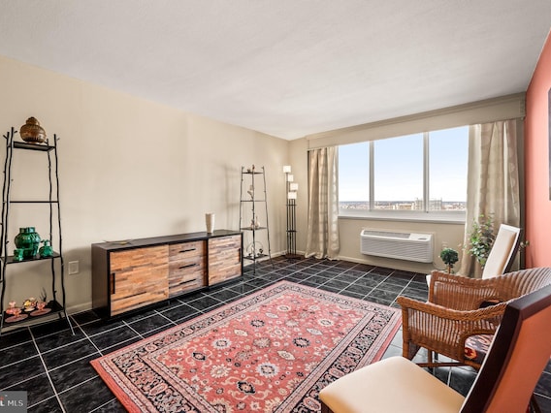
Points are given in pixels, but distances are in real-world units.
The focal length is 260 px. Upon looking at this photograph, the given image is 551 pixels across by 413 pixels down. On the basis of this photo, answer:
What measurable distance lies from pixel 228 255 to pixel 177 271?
793 millimetres

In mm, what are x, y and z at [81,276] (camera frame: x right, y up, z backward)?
(-2121, -770, -2843)

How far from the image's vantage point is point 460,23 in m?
2.04

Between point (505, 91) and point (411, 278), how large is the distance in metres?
2.73

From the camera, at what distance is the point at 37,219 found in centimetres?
258

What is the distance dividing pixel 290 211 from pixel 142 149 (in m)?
3.27

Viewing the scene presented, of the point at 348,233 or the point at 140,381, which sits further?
the point at 348,233

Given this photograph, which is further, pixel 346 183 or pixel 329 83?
pixel 346 183

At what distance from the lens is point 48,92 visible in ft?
8.59

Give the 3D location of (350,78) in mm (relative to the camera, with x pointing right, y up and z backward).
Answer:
(821, 1410, -2912)

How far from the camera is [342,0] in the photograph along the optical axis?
1.78 meters

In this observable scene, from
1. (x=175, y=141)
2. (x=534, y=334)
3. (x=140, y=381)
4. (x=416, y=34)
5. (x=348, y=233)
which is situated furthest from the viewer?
(x=348, y=233)

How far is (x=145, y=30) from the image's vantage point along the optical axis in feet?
6.66

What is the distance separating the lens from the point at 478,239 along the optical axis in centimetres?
337

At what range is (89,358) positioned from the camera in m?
1.99

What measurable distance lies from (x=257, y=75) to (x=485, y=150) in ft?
10.5

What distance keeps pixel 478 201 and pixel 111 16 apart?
14.8 feet

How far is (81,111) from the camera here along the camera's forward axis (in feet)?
9.30

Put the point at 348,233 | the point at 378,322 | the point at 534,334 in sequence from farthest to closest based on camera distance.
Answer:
1. the point at 348,233
2. the point at 378,322
3. the point at 534,334

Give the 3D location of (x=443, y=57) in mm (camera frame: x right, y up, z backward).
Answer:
(1587, 1407, -2524)

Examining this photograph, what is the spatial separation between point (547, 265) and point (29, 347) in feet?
14.3

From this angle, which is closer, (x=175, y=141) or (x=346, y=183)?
(x=175, y=141)

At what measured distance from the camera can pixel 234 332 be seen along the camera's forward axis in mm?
2385
